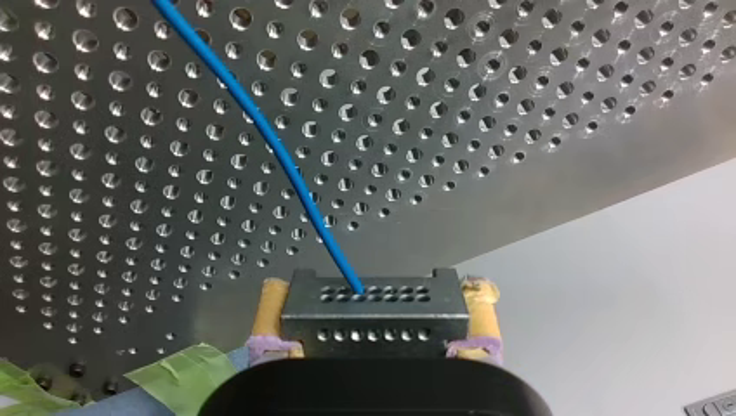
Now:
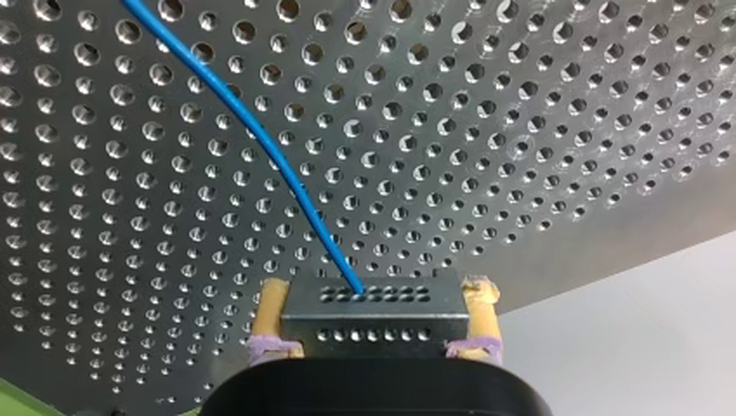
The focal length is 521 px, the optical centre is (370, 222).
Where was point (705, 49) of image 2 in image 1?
out of view
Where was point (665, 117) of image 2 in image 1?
[646, 32]
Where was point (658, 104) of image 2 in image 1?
[638, 18]
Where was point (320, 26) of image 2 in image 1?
out of view
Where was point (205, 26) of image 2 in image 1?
out of view
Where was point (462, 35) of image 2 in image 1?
out of view
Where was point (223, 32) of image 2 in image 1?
out of view
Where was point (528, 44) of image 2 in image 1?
out of view
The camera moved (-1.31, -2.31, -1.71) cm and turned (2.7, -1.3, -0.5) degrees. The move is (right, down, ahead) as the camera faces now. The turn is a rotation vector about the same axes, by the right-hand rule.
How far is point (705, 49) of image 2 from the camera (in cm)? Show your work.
Match in image 1: out of view, so can't triangulate
Estimated depth: about 24.2 cm
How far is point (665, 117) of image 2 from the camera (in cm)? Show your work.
Match in image 1: (646, 32)
Lens distortion: small
Without the rotation = (646, 32) rotated by (-2.7, 1.3, 0.5) degrees = (658, 60)
Parallax in y = 60 - 117 = -57 px
Pixels from centre = 60 - 222 = -162 px
Depth = (focal length * move down - pixels from centre * move ahead) / parallax = (521 * (-2.31) - (-162) * (-1.71)) / (-57) = (-1203.51 - 277.02) / (-57) = -1480.53 / (-57) = 26.0 cm
